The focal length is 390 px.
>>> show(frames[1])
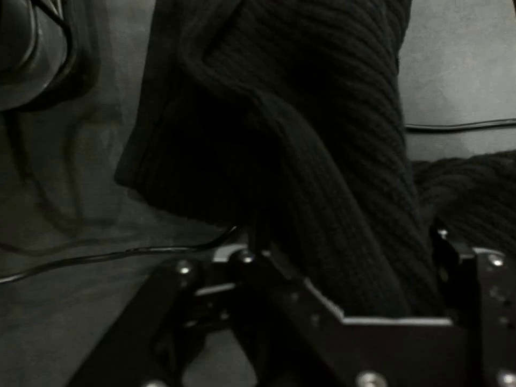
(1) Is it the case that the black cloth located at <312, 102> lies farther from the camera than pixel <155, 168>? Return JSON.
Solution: {"result": false}
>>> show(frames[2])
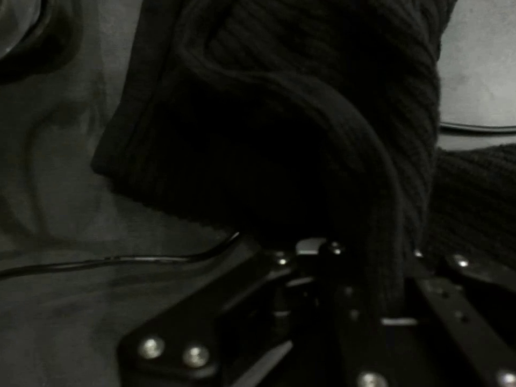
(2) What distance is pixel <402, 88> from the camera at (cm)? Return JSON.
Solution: {"result_cm": 13.8}
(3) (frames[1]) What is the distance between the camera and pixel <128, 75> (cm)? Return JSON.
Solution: {"result_cm": 28.6}
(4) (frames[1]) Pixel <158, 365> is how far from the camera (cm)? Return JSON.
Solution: {"result_cm": 8.1}
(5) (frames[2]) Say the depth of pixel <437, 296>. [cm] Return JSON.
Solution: {"result_cm": 9.5}
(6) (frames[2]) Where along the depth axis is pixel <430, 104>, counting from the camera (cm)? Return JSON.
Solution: {"result_cm": 13.7}
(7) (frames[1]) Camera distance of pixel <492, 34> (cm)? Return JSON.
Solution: {"result_cm": 25.4}
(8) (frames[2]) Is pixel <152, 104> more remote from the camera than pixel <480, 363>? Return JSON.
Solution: {"result": true}
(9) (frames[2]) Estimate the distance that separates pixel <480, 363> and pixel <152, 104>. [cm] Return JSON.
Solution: {"result_cm": 19.1}
